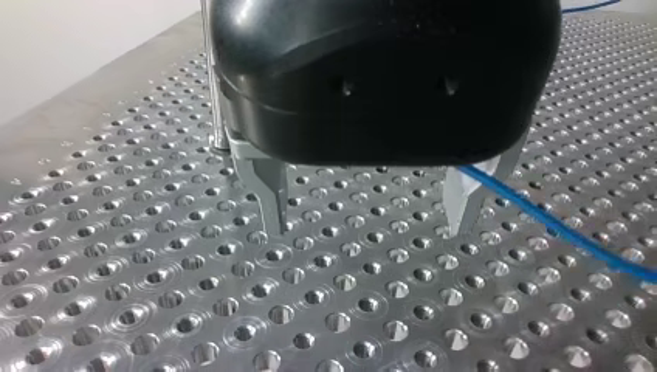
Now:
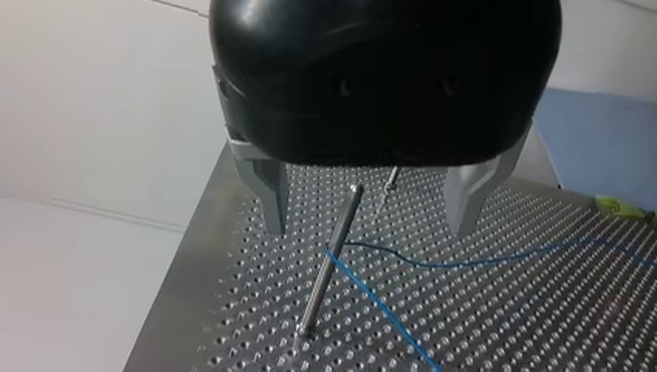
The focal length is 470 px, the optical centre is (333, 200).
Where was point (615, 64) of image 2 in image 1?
out of view
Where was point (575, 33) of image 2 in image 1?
out of view
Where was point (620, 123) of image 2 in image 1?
out of view
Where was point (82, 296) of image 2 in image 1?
hidden
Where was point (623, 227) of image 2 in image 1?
out of view
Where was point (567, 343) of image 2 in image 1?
out of view
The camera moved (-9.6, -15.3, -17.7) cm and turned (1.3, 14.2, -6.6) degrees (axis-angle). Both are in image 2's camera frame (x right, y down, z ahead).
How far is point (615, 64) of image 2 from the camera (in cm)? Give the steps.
In image 1: out of view, so can't triangulate
Depth by eye: about 144.9 cm
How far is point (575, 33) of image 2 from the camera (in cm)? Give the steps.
In image 1: out of view, so can't triangulate
Depth by eye: about 140.5 cm
